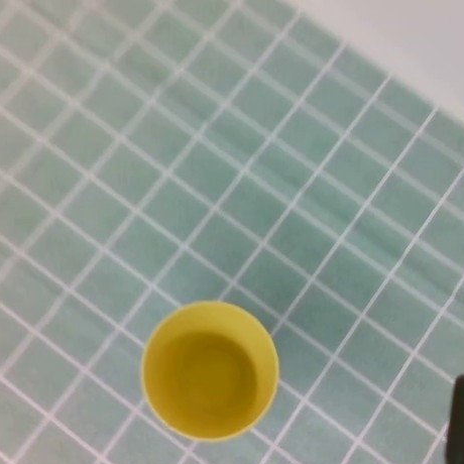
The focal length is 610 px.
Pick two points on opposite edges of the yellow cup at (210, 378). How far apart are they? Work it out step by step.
Real span ≈ 8.3 cm
Endpoints: (210, 301), (210, 441)
Span in the image = 441 - 301 = 140 px
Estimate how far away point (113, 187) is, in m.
0.491
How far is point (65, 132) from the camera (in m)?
0.500
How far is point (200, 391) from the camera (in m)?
0.426
